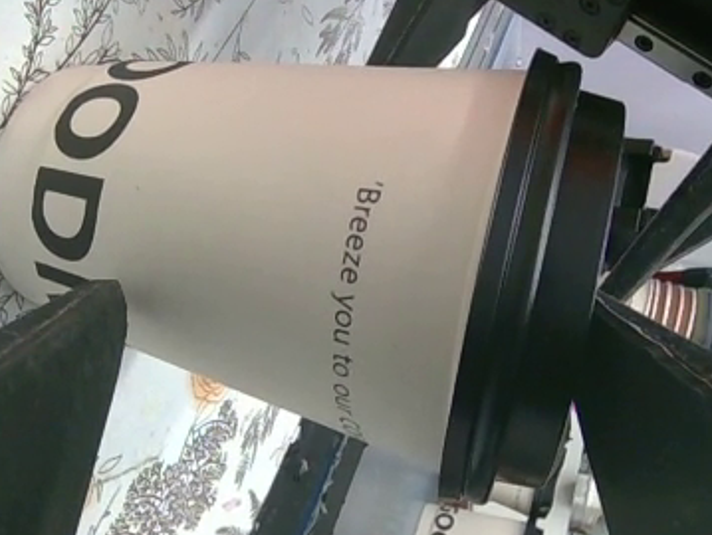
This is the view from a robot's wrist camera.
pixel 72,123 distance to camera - 0.157m
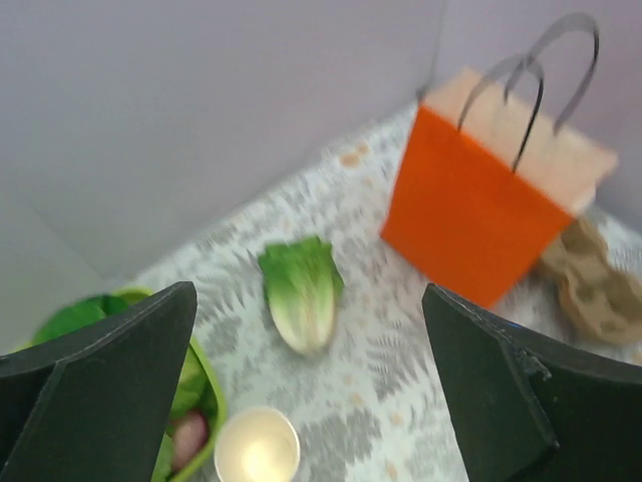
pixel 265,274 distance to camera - 0.599m
